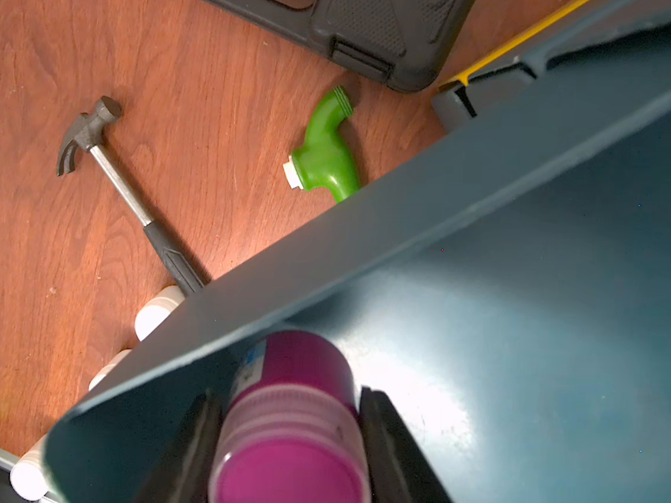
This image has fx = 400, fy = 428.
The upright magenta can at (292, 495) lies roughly 27 mm from the fingertips.
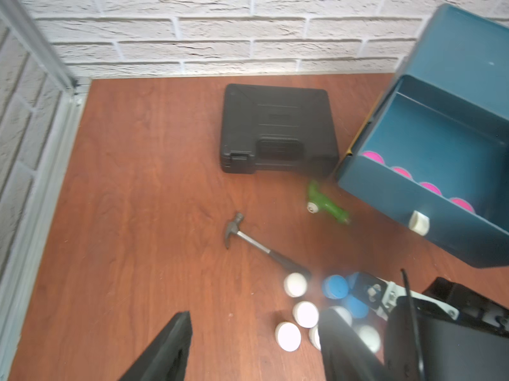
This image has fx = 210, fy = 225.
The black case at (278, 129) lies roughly 374 mm from the fingertips.
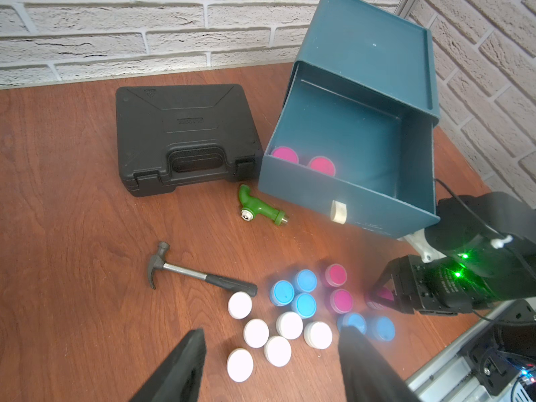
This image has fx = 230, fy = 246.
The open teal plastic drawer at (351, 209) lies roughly 174 mm from the fingertips.
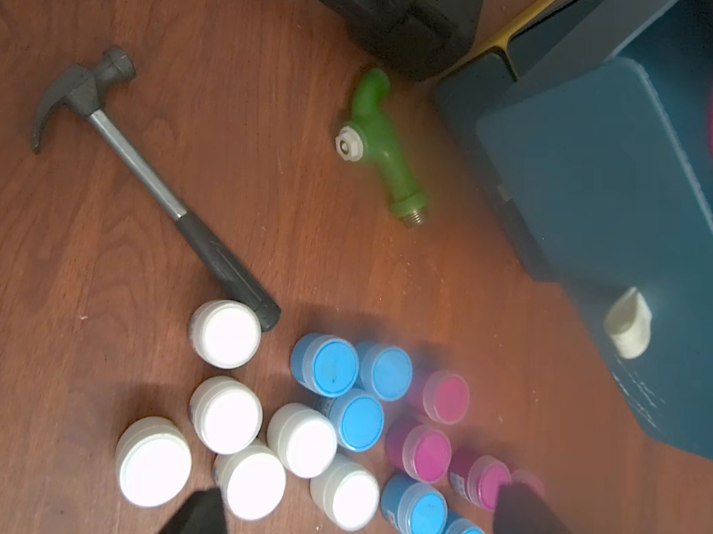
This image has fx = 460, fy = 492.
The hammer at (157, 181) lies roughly 214 mm from the fingertips.
